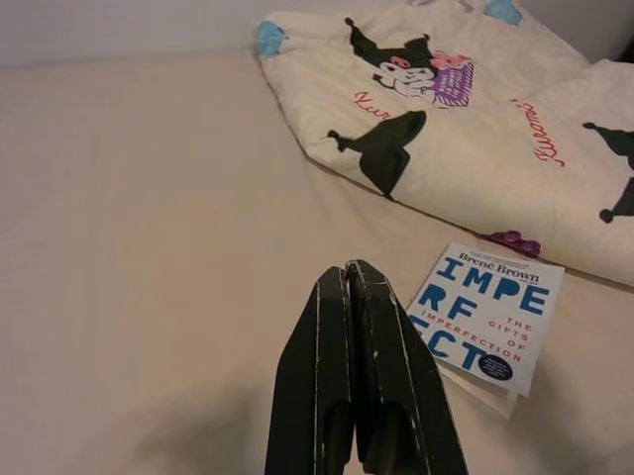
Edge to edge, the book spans 14.4 centimeters.
